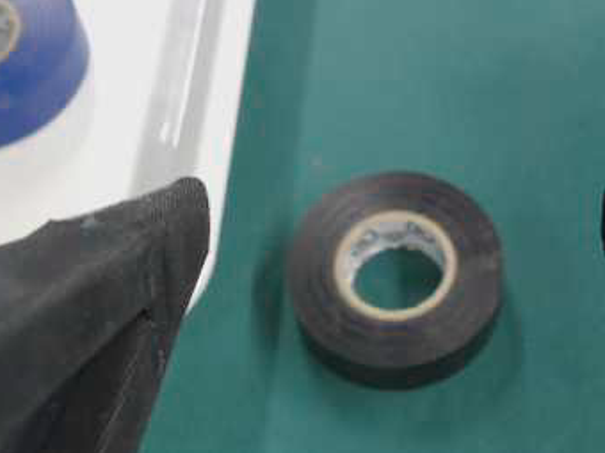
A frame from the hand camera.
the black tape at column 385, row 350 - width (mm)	65
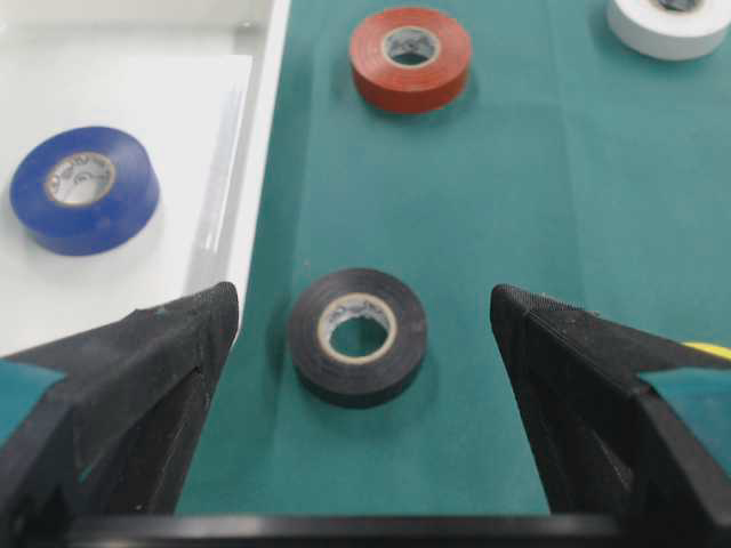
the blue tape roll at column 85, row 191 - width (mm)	73
